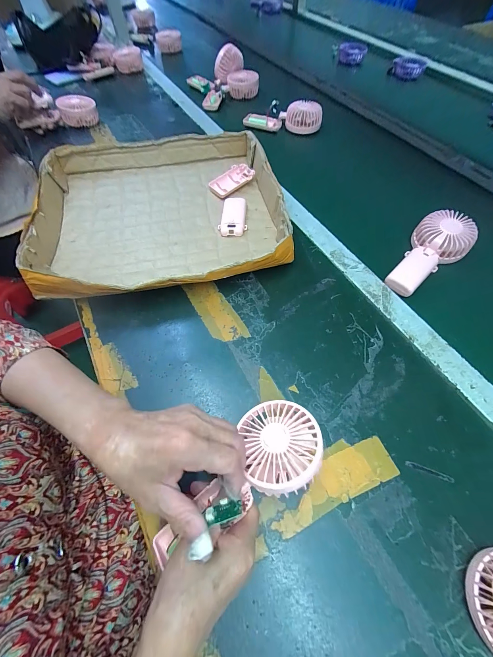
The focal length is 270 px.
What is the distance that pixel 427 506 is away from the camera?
0.935ft

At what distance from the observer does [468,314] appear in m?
0.402

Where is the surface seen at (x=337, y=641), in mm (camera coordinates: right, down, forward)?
(80, 274, 235)

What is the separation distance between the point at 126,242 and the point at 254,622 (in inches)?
21.13

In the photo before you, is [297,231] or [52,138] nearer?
[297,231]

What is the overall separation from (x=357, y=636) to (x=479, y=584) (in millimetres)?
118

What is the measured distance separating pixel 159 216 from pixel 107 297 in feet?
0.661

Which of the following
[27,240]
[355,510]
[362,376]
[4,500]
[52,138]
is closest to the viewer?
[4,500]

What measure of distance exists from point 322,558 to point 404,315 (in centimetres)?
32.3

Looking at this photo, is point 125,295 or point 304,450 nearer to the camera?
point 304,450

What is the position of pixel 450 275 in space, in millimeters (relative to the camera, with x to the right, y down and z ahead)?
(327, -86, 431)

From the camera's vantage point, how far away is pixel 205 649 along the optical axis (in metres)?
0.232

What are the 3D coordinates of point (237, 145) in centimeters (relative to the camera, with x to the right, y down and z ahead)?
(-2.1, -40.3, 59.3)

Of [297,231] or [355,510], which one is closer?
[355,510]

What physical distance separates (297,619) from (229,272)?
14.94 inches

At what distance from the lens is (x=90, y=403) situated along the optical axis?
0.771 feet

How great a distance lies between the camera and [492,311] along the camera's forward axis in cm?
39.8

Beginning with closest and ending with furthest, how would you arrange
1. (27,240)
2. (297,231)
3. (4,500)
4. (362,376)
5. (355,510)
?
(4,500)
(355,510)
(362,376)
(27,240)
(297,231)

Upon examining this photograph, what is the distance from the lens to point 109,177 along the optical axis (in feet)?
1.903

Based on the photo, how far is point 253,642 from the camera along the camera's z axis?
0.765ft

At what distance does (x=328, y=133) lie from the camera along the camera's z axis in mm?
698

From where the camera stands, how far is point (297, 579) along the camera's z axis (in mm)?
255

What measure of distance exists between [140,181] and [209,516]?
620mm
